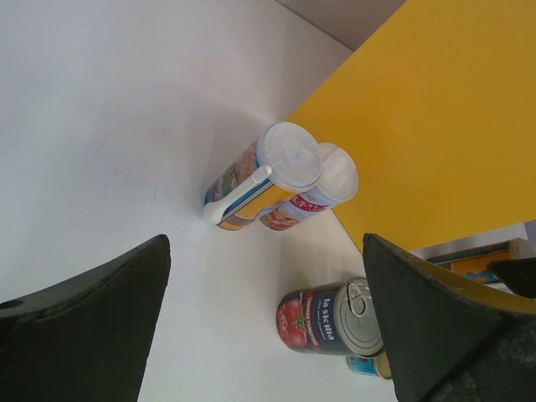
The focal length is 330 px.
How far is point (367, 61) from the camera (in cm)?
35.0
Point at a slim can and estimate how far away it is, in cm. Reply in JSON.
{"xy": [336, 188], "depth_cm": 33.1}
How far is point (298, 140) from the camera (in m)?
0.293
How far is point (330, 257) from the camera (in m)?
0.454
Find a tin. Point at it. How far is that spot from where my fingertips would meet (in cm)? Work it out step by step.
Where the fingertips would meet: pixel (265, 242), depth: about 14.9 cm
Tin: pixel (328, 318), depth: about 30.4 cm
Forward = object depth - fingertip depth = 30.4 - 14.9 = 15.5 cm
Right of the fingertips: about 5.7 cm
Down from the fingertips: about 9.1 cm
Distance = sqrt(forward^2 + right^2 + down^2) = sqrt(15.5^2 + 5.7^2 + 9.1^2) = 18.9 cm
